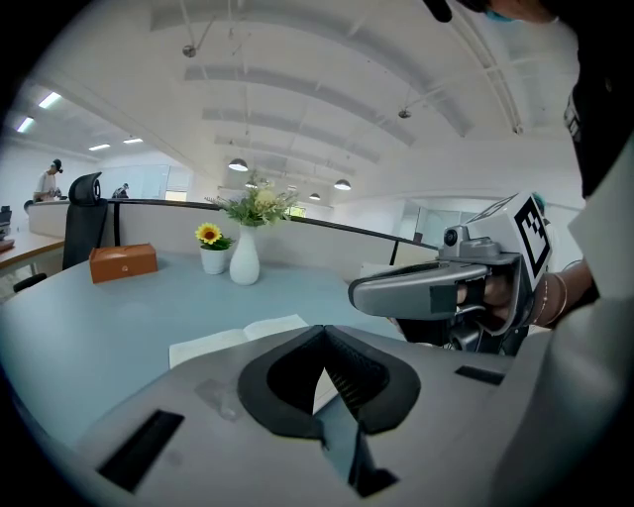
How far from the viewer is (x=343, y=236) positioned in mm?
881

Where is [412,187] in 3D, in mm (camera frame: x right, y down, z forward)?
(2537, -1795, 3530)

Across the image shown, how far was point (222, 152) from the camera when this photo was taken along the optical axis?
3.763 m

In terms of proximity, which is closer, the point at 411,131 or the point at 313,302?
the point at 313,302

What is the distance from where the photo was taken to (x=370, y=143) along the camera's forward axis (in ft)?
11.565

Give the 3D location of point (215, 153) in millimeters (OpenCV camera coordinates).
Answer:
(-3323, -3166, 3683)

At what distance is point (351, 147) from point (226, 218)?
4584mm

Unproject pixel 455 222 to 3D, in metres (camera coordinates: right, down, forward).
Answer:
(4.297, -0.979, 3.754)

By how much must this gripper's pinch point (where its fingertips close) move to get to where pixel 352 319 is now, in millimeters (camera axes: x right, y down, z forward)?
(85, 138, 296)

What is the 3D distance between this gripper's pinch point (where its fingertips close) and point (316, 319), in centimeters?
29.7

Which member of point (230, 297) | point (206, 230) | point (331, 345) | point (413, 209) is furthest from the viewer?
point (413, 209)

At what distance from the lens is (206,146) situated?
3210 millimetres

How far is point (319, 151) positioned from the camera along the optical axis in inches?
166.02

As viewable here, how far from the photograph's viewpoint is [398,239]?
1.076 m

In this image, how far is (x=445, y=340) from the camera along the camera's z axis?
10.7cm

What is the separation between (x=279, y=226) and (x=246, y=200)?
33.6 centimetres

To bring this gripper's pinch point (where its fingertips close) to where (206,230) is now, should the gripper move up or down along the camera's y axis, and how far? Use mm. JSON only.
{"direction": "up", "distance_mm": 136}

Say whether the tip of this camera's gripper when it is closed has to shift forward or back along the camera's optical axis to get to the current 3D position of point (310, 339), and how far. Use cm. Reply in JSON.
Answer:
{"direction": "back", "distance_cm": 2.6}

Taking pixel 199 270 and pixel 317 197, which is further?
pixel 317 197

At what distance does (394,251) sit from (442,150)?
3724 mm

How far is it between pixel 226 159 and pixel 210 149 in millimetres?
653

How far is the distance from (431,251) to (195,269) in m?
1.736

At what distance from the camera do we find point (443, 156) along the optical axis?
258.2cm

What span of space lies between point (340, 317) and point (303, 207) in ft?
17.944

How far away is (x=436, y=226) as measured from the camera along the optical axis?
4345 millimetres

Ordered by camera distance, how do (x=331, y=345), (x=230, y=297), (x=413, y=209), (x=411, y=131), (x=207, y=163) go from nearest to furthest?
(x=331, y=345) < (x=230, y=297) < (x=411, y=131) < (x=207, y=163) < (x=413, y=209)

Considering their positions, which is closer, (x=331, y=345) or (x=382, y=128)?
(x=331, y=345)
